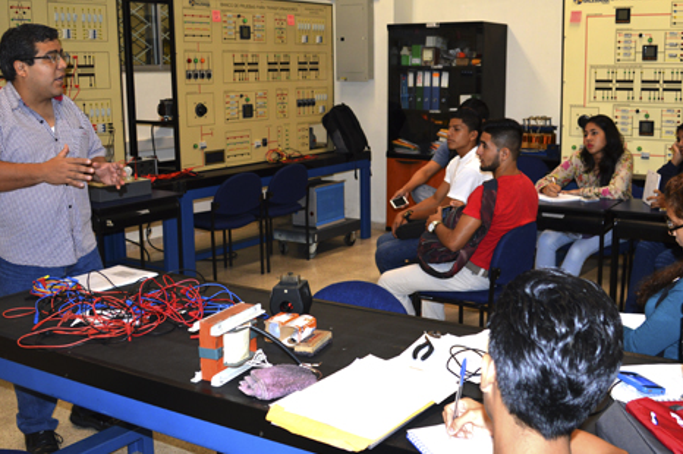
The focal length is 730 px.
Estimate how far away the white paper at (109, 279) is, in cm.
260.7
